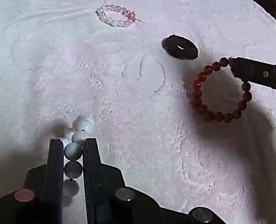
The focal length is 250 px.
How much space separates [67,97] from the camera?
209 millimetres

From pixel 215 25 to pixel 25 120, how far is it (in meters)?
0.314

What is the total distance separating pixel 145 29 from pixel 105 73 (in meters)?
0.101

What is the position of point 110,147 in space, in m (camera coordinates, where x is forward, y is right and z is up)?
(0.195, -0.020, -0.028)

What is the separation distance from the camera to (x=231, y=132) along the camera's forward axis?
0.803ft

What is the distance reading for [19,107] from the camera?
0.189 meters

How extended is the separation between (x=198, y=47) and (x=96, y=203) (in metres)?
0.276

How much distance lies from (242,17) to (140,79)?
11.70 inches

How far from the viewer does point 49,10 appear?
0.273 meters

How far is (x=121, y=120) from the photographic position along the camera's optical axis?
0.212 meters

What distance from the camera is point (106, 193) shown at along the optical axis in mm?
87

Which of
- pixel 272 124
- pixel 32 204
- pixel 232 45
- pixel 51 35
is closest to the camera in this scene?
pixel 32 204

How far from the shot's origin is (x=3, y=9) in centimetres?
25.3

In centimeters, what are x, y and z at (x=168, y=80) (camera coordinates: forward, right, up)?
(25.9, 3.2, 3.2)

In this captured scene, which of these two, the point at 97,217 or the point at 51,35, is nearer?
the point at 97,217

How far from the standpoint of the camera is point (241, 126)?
254 millimetres

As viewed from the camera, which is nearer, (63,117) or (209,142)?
(63,117)
